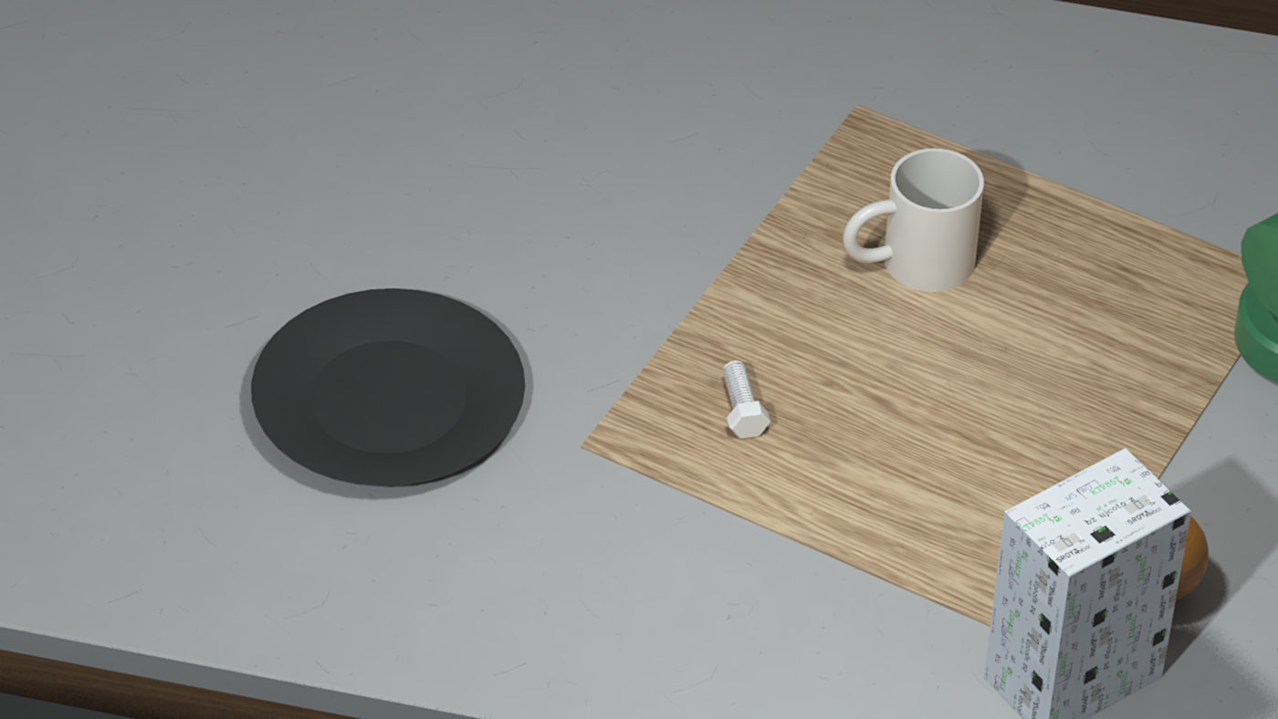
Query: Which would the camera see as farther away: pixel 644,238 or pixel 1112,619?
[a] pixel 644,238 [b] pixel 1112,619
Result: a
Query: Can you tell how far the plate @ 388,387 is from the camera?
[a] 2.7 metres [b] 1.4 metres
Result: a
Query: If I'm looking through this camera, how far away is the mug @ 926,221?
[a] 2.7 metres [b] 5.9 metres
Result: a
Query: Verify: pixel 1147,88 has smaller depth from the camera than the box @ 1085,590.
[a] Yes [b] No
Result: b
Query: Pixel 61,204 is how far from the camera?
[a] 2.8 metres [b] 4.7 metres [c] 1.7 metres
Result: a
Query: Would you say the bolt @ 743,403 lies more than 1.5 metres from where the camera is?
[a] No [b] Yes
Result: b
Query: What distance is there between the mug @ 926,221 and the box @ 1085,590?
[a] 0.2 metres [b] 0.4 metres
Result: b
